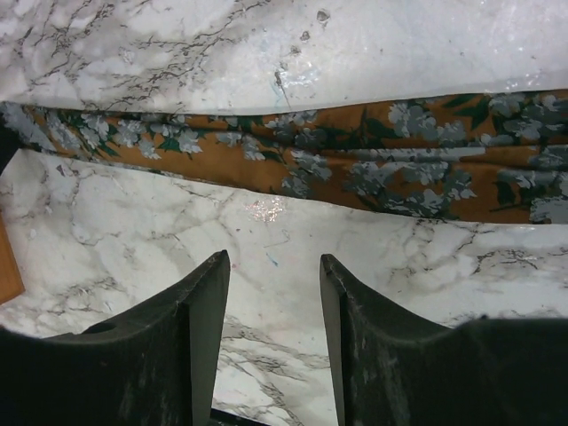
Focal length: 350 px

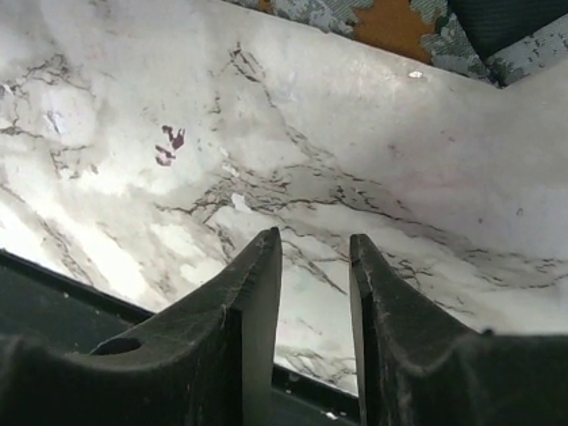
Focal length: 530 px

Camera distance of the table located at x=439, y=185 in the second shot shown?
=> 14.3 cm
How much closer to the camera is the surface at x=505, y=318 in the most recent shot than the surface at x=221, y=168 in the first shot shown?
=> 3.9 cm
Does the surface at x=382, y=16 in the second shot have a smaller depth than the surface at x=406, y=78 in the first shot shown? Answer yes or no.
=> Yes
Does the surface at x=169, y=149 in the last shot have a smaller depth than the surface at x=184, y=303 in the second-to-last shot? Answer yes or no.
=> No
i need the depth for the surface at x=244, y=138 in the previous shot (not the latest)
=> 17.8 cm
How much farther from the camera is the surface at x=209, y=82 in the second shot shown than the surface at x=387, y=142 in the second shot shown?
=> 2.6 cm
